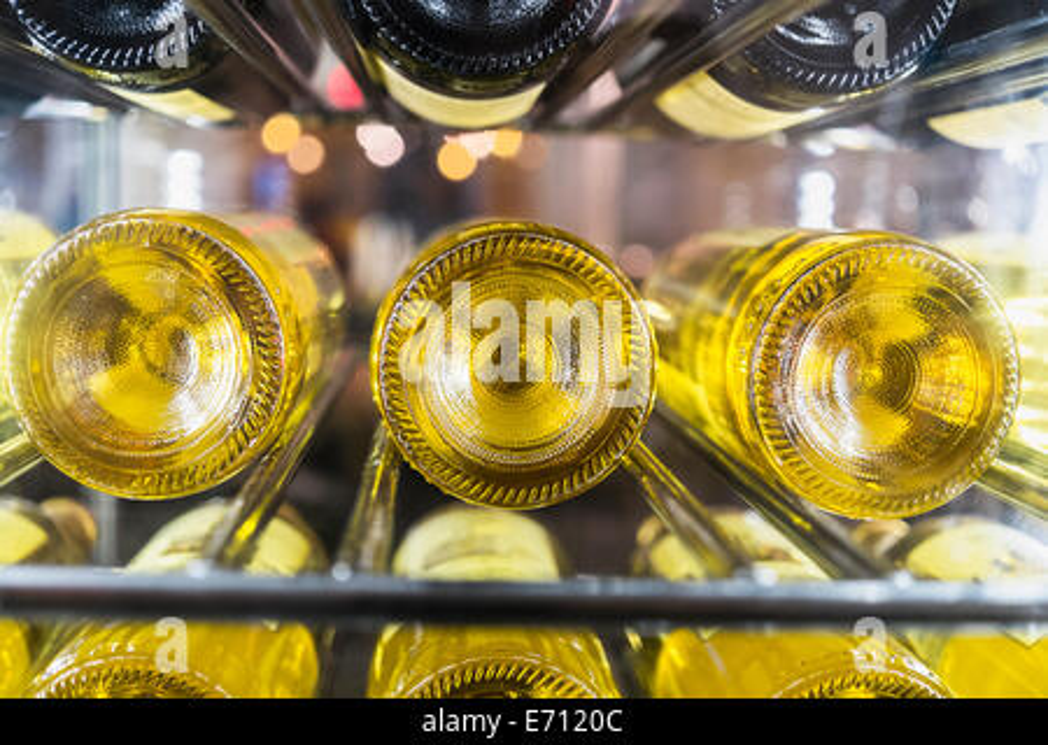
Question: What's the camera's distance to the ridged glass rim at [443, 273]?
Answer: about 11.2in

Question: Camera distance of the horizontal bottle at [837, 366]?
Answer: about 11.8in

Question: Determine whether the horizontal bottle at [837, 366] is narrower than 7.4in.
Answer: yes

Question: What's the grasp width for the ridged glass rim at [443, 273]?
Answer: about 2.9in

